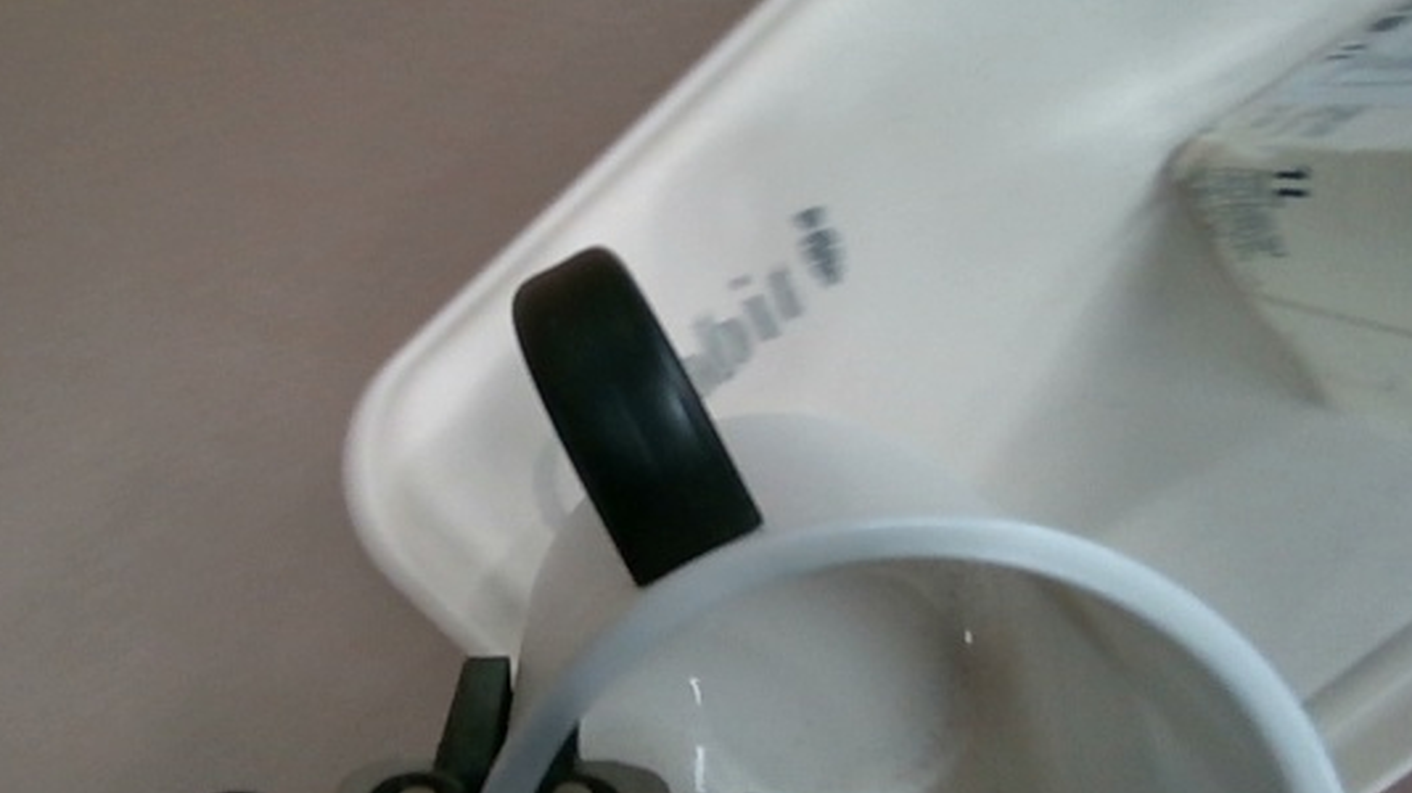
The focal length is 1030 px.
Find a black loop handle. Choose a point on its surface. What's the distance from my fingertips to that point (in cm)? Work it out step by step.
Where the fingertips would meet: at (517, 755), depth ≈ 16.4 cm
Black loop handle: at (617, 395), depth ≈ 10.8 cm
Ahead = object depth - fingertip depth = 10.8 - 16.4 = -5.6 cm
Right of the fingertips ≈ 1.4 cm
Down from the fingertips ≈ -5.9 cm
Distance = √(ahead² + right² + down²) = √((-5.6)² + 1.4² + (-5.9)²) = 8.3 cm
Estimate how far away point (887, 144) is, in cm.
21.0
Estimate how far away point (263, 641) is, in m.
0.24
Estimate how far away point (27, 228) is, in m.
0.22
